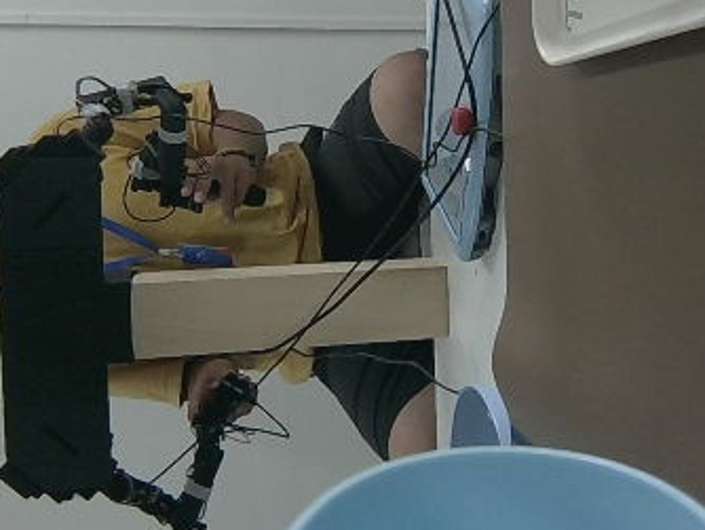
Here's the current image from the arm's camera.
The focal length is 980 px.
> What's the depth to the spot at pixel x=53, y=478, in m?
about 1.224 m
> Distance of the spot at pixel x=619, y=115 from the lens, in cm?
about 46.0 cm
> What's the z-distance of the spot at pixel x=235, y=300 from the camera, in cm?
about 123.1 cm
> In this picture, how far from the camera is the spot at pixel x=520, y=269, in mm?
about 629 mm
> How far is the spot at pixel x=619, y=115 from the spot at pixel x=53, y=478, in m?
about 0.959 m
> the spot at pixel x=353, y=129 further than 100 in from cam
no
